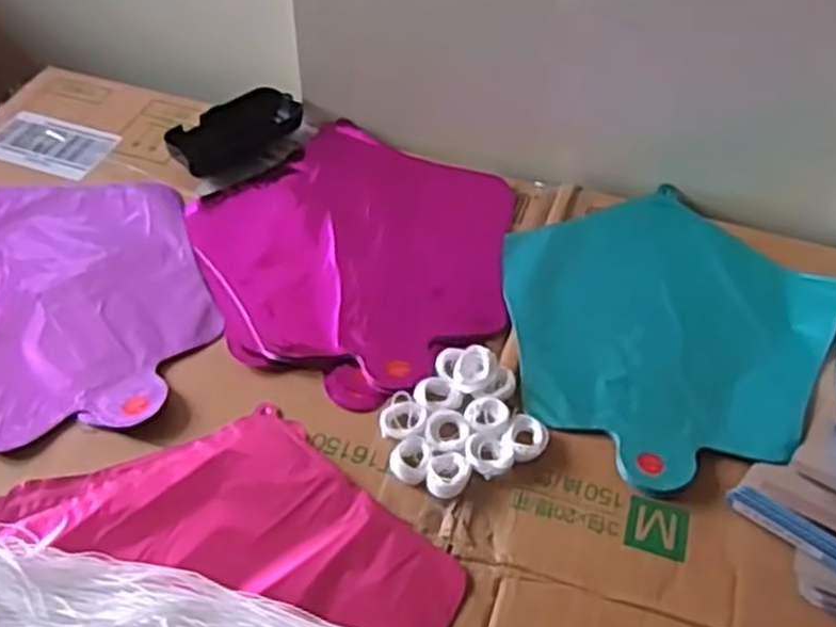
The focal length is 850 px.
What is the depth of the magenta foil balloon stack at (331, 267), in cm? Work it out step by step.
Edges: (186, 225), (512, 225)
Real size ~ 23.7 cm
Size in the image = 512 - 186 = 326 px
Distance = focal length * real size / size in the image = 850 * 23.7 / 326 = 61.8 cm
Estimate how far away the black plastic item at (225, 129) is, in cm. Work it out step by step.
Edges: (182, 165), (301, 103)
Real size ~ 11.0 cm
Size in the image = sqrt((301 - 182)**2 + (165 - 103)**2) = 134 px
Distance = focal length * real size / size in the image = 850 * 11.0 / 134 = 69.8 cm
